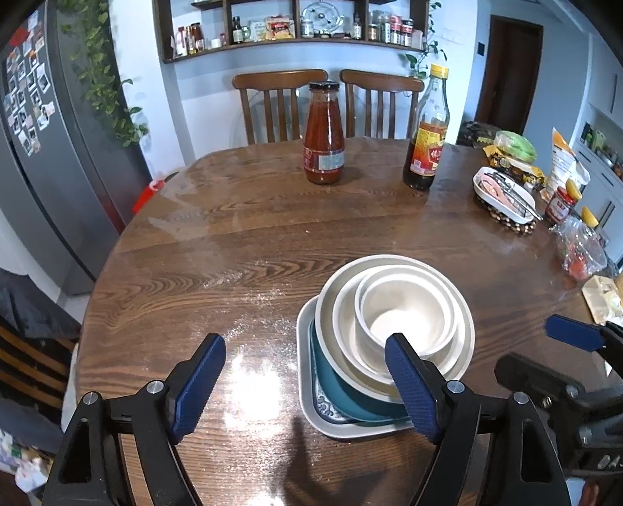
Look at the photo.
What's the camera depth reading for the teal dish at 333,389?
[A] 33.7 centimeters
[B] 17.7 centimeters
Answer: [B] 17.7 centimeters
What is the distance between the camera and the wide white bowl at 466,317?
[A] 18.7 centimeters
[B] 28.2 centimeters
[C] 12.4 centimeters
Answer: [A] 18.7 centimeters
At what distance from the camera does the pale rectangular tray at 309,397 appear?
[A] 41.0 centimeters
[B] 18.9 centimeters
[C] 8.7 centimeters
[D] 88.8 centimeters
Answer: [B] 18.9 centimeters
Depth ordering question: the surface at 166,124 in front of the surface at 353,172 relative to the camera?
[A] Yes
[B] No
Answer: [B] No
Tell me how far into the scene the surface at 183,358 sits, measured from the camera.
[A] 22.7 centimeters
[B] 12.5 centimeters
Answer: [A] 22.7 centimeters
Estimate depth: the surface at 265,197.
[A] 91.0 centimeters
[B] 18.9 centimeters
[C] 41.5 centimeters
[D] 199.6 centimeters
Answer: [C] 41.5 centimeters
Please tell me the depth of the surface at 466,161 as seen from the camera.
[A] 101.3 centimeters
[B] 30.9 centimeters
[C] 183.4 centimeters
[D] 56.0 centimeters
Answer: [D] 56.0 centimeters
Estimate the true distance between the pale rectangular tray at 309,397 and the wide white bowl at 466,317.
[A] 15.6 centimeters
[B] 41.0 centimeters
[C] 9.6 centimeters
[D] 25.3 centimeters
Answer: [A] 15.6 centimeters
